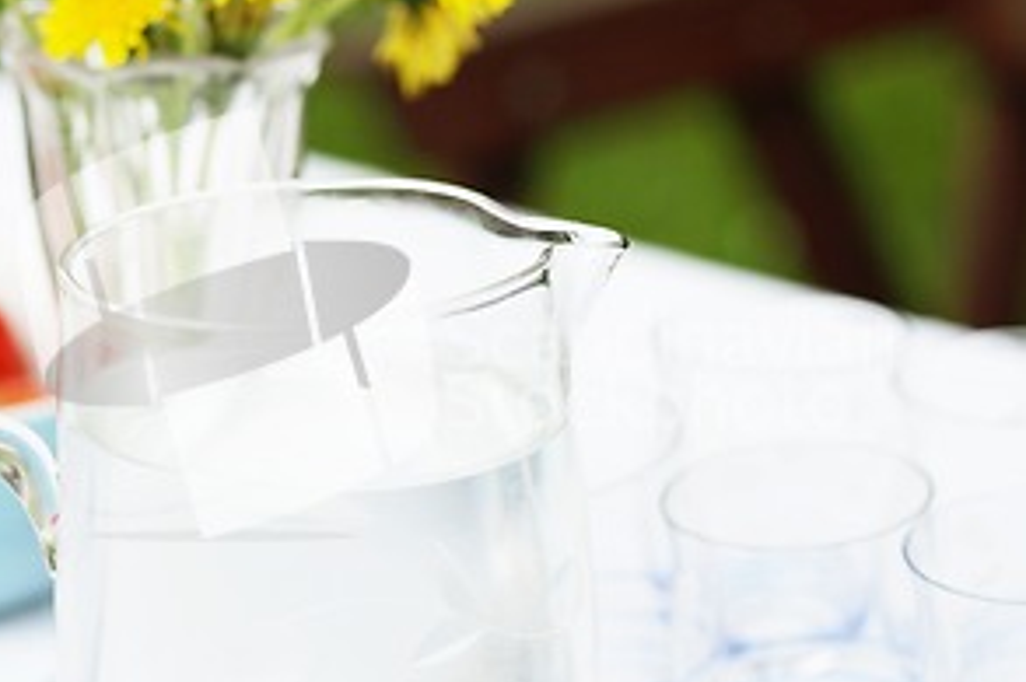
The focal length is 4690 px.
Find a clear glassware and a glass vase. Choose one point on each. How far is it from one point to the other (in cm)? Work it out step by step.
Clear glassware: at (800, 641), depth ~ 114.7 cm
Glass vase: at (152, 127), depth ~ 118.3 cm
Gap across the image ~ 20.5 cm
Depth gap = 118.3 - 114.7 = 3.6 cm
Total distance = sqrt(gap across the image**2 + depth gap**2) = sqrt(20.5**2 + 3.6**2) = 20.8 cm
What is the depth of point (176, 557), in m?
0.98
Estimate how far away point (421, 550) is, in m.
0.98
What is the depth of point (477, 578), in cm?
99.4
